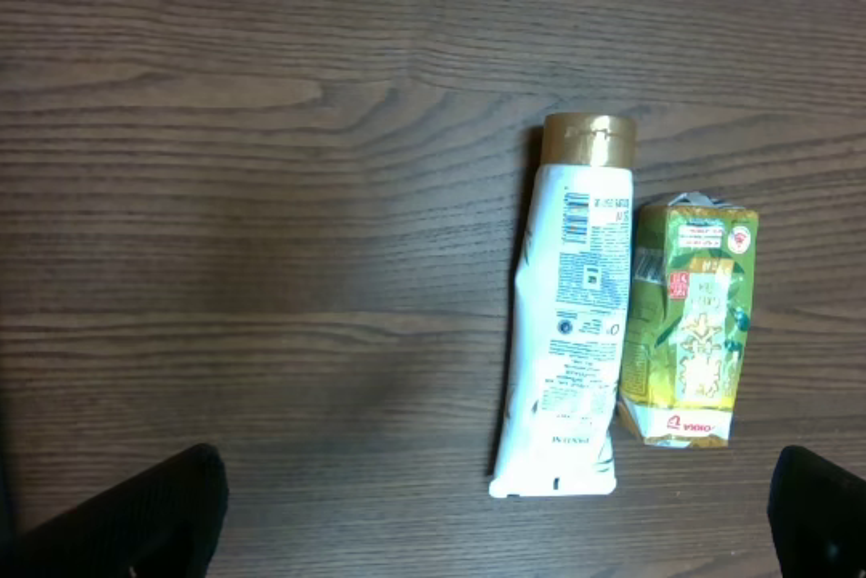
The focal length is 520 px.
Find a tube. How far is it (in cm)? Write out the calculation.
Position in the image: (554, 463)
Edges: (551, 494), (579, 115)
Apparent span = √((579 - 551)² + (494 - 115)²) = 380 px
Physical span ≈ 20.4 cm
Distance = focal length × physical span / apparent span = 520 × 20.4 / 380 = 27.9 cm
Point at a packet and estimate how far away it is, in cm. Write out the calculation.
Position in the image: (688, 323)
Edges: (628, 314), (748, 327)
Apparent span = √((748 - 628)² + (327 - 314)²) = 121 px
Physical span ≈ 6.2 cm
Distance = focal length × physical span / apparent span = 520 × 6.2 / 121 = 26.6 cm
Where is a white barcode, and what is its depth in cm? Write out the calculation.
Position in the image: (578, 201)
Edges: (574, 241), (577, 193)
Apparent span = √((577 - 574)² + (241 - 193)²) = 48 px
Physical span ≈ 2.4 cm
Distance = focal length × physical span / apparent span = 520 × 2.4 / 48 = 26.0 cm
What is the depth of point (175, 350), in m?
0.27
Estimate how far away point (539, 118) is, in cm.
29.1
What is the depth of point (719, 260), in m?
0.27
